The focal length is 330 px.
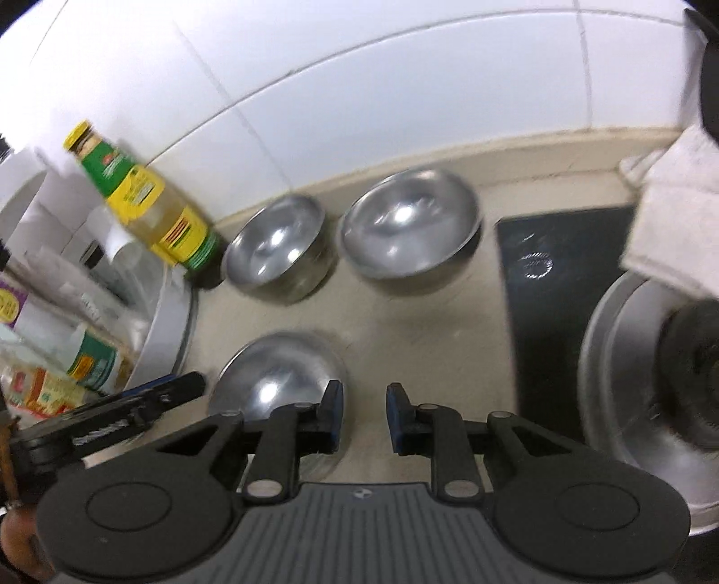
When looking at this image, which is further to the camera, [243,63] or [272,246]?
[272,246]

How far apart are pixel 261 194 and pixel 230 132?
0.091 meters

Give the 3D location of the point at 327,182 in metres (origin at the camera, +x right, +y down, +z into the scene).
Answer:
(-0.038, -0.139, 0.343)

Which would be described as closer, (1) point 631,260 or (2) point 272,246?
(1) point 631,260

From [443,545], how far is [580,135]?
347 millimetres

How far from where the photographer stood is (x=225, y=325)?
1.166 feet

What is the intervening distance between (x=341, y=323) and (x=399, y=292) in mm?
59

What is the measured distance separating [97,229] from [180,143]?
7.65 inches

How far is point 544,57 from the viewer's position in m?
0.190

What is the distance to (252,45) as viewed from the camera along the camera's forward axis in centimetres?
20.9

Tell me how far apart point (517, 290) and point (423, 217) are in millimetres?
101

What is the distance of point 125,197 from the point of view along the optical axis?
0.881ft

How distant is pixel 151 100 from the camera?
0.804 feet

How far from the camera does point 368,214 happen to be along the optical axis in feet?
0.939

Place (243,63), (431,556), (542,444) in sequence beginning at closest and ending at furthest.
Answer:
(431,556), (542,444), (243,63)

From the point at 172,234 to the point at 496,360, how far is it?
13.55 inches

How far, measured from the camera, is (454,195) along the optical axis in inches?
10.04

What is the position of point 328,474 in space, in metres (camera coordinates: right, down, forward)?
(-0.026, 0.120, 0.225)

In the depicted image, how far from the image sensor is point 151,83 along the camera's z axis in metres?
0.228

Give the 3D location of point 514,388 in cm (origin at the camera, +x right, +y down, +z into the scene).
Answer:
(10.2, 5.3, 20.6)

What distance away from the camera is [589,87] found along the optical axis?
20.0cm

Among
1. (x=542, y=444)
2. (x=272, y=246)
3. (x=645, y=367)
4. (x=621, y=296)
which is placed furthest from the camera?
(x=272, y=246)

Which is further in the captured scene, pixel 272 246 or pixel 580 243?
pixel 272 246
